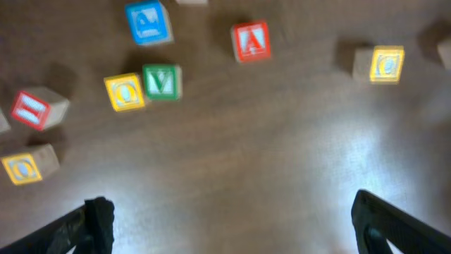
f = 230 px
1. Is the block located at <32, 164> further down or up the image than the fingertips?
In the image, the block located at <32, 164> appears further up.
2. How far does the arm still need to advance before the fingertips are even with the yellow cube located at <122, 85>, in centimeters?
The yellow cube located at <122, 85>: 13.9 cm.
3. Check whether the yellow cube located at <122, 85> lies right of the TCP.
No.
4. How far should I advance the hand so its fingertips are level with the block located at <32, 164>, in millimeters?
Close to 121 mm.
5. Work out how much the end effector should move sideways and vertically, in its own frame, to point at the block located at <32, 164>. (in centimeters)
It's 19.8 cm left and 6.4 cm down.
